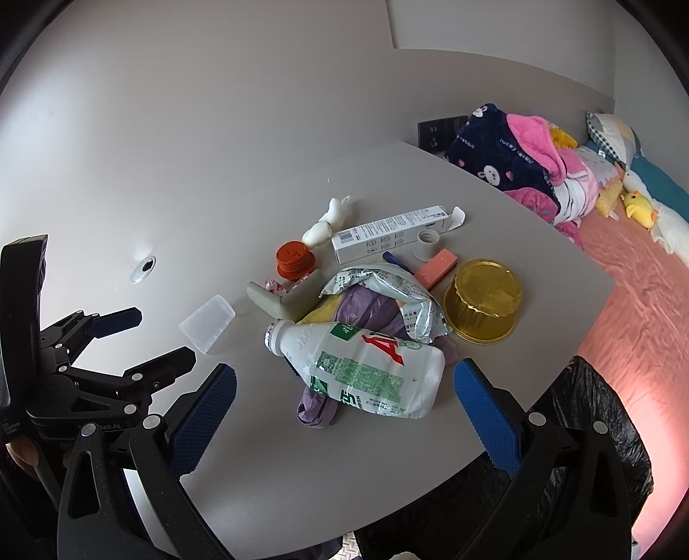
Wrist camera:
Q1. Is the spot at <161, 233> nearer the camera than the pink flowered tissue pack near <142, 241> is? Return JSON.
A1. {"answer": null}

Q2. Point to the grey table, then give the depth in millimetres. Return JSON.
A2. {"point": [208, 269], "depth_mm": 341}

